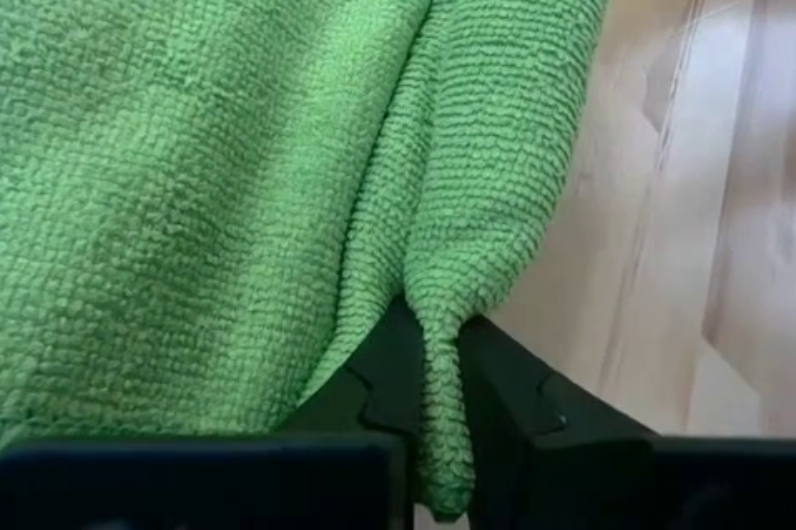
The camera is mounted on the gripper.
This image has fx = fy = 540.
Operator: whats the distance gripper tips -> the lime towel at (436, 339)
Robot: 0.8in
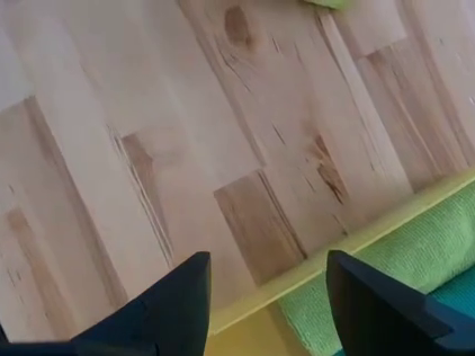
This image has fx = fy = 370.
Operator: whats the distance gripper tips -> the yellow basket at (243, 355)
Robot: 6.9in
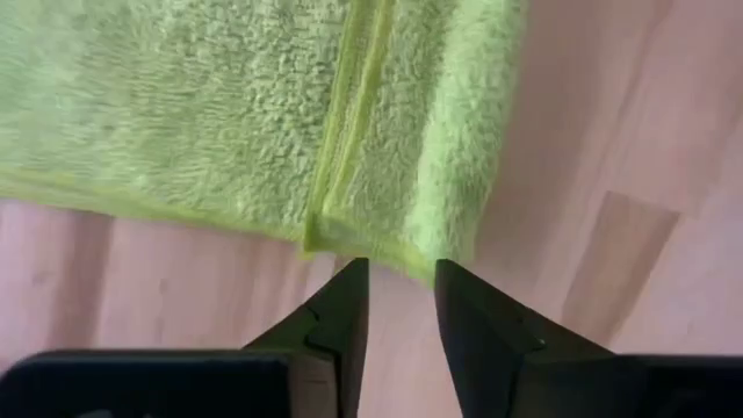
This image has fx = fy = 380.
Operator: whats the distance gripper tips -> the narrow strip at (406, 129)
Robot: 2.0in
